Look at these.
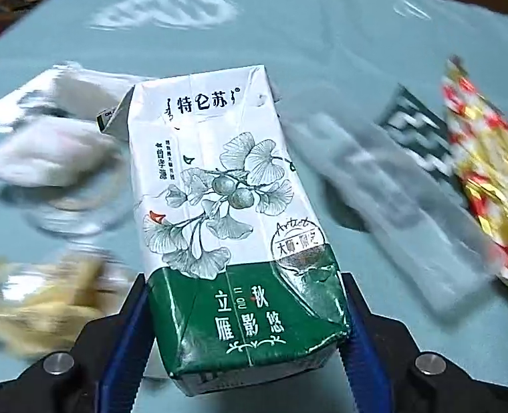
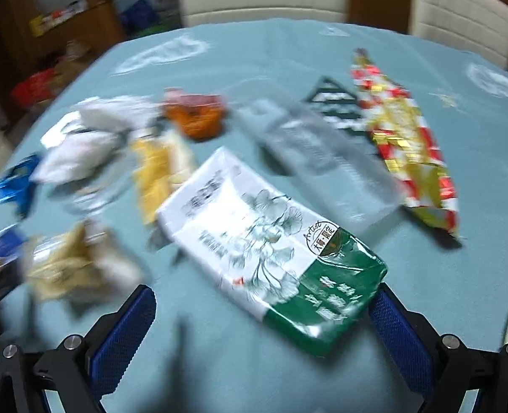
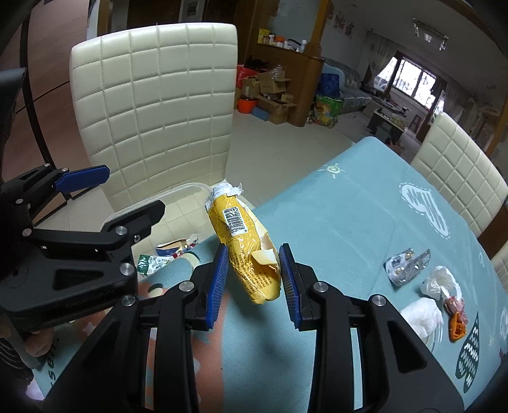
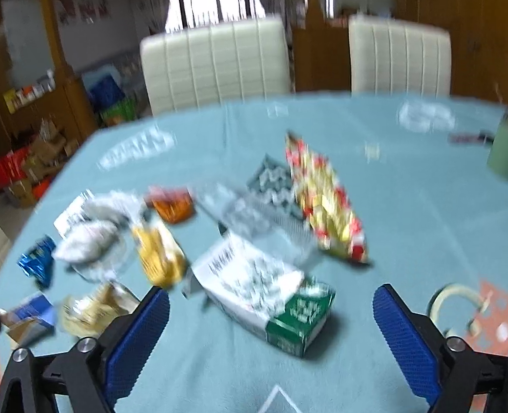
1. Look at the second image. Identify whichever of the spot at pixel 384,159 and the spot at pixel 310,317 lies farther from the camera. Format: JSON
{"estimate": "spot at pixel 384,159"}
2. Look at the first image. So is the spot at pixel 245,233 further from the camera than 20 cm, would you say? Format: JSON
{"estimate": false}
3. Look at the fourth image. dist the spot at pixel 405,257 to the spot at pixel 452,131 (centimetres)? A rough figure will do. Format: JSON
{"estimate_cm": 38}
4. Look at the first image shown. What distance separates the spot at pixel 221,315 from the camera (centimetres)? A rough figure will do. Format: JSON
{"estimate_cm": 10}
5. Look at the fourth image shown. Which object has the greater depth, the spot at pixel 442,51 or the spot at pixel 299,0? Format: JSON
{"estimate": "spot at pixel 299,0"}
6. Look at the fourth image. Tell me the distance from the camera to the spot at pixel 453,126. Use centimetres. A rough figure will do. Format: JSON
{"estimate_cm": 44}
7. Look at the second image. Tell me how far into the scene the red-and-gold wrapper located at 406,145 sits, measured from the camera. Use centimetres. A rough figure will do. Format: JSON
{"estimate_cm": 17}
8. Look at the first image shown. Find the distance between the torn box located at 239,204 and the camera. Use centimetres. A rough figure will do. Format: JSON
{"estimate_cm": 12}
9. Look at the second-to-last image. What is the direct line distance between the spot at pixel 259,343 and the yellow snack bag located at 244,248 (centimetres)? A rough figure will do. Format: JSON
{"estimate_cm": 8}
